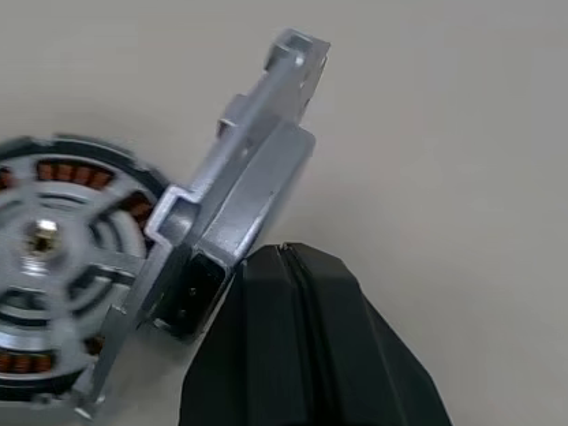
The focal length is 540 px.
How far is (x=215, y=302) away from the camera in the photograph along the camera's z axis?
0.096 meters

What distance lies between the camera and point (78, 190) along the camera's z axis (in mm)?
167

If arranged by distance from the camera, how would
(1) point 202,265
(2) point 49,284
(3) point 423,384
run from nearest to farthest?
(3) point 423,384 < (1) point 202,265 < (2) point 49,284

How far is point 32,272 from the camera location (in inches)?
5.97

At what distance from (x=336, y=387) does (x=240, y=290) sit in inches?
0.82

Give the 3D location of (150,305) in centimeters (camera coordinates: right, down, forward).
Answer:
(-2.3, 1.6, 9.1)

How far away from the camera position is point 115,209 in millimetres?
167

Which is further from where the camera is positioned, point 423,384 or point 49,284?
point 49,284

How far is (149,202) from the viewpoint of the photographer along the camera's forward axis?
0.170 m

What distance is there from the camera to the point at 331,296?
0.073 m

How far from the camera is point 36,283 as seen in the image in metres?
0.151

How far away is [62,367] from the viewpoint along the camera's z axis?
14.0 centimetres

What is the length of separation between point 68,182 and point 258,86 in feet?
0.318

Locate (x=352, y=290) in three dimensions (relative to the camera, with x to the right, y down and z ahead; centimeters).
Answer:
(0.9, 1.0, 7.5)

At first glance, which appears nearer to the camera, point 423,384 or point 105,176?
point 423,384

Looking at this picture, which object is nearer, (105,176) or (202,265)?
(202,265)

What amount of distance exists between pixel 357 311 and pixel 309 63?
5.4 cm

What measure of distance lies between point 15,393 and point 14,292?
1.12 inches

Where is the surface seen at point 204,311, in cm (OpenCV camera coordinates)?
(-1.4, 1.8, 9.6)

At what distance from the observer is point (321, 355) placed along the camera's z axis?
6.7 centimetres

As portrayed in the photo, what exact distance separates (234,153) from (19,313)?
9.4cm

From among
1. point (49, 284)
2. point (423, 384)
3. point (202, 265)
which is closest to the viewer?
point (423, 384)
